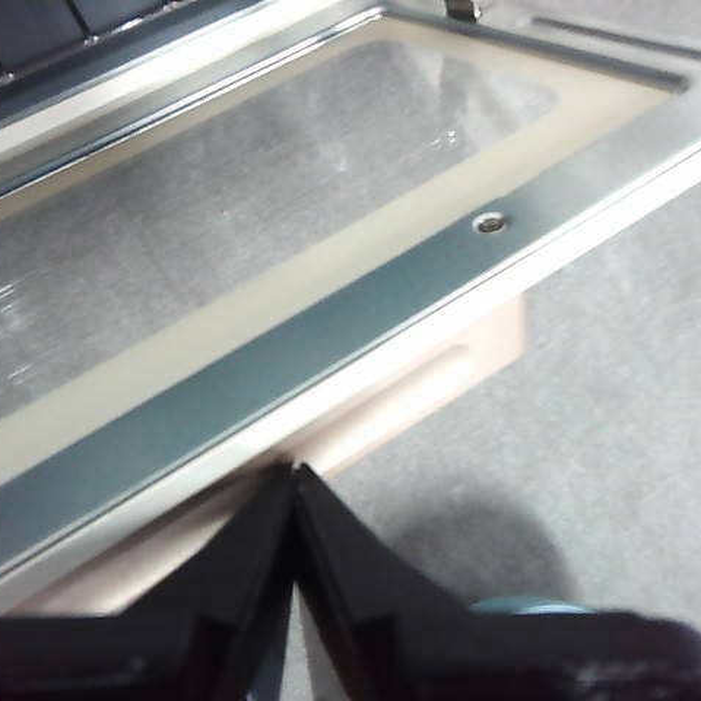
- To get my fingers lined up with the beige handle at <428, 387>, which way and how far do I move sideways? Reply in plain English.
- The left-right offset of the beige handle at <428, 387> with respect to the end effector is 2.8 cm right.
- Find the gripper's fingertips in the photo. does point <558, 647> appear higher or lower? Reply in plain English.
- Point <558, 647> is lower in the photo.
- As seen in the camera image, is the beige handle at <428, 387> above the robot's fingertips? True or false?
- True.
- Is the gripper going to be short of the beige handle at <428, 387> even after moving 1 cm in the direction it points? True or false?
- True
